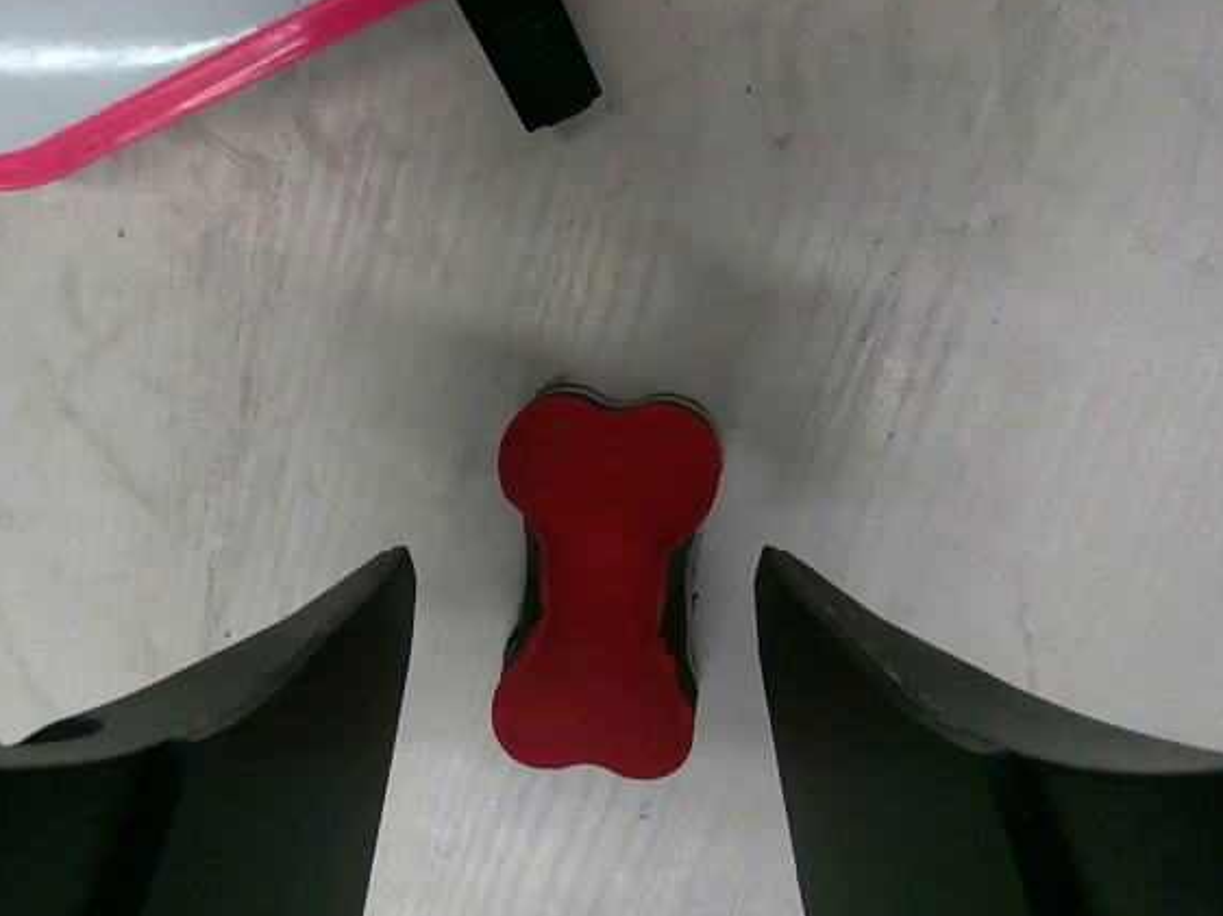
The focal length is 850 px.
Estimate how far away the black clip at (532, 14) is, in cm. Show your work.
Actual span ≈ 1.4 cm
Endpoints: (477, 41), (563, 0)
Span in the image = √((563 − 477)² + (41 − 0)²) = 95 px
Distance from the camera = focal length × actual span ÷ span in the image = 850 × 1.4 ÷ 95 = 12.5 cm
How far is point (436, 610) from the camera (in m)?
0.175
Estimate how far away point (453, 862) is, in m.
0.191
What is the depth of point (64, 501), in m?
0.178
